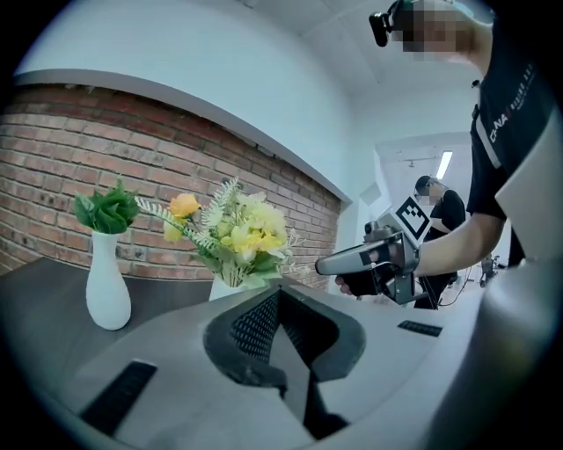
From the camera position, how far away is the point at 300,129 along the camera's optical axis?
26.26 inches

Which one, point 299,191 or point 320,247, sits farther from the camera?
point 320,247

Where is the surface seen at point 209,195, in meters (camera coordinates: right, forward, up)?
(-0.297, 0.514, 0.116)

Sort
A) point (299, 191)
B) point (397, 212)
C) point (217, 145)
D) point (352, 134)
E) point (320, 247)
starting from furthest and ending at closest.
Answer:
1. point (352, 134)
2. point (320, 247)
3. point (299, 191)
4. point (217, 145)
5. point (397, 212)

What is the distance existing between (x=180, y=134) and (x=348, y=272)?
2.284 feet

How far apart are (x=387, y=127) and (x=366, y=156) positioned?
0.512 m

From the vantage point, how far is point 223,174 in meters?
0.544

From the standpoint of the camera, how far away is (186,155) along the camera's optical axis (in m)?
0.435

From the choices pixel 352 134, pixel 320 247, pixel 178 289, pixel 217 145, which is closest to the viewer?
pixel 178 289

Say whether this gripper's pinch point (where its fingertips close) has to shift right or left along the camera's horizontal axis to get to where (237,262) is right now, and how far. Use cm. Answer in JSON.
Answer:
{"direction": "left", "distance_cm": 6.5}

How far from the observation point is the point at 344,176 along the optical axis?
105.9 cm

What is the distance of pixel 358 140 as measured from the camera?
1.227 metres

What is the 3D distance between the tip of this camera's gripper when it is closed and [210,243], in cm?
11.0

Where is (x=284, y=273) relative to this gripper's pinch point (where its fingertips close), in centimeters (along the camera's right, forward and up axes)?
(1.9, 71.0, -27.3)

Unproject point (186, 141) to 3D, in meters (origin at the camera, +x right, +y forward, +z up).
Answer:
(-0.385, 0.423, 0.336)

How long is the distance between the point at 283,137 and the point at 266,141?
9.2 centimetres

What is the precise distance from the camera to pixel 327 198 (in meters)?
1.138

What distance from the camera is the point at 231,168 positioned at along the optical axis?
0.570 metres

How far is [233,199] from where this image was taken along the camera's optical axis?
0.181 meters

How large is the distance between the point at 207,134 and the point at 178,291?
640 mm

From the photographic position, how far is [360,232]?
1211mm

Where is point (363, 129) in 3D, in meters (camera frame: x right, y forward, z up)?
(1.014, 1.260, 1.141)

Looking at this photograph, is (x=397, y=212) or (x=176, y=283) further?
(x=176, y=283)

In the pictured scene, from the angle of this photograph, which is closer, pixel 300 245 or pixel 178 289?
pixel 178 289

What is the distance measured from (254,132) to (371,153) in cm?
125.0

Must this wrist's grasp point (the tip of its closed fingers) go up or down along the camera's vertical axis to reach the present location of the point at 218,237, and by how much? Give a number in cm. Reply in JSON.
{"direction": "up", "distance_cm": 3.4}

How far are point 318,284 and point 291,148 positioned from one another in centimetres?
109.8
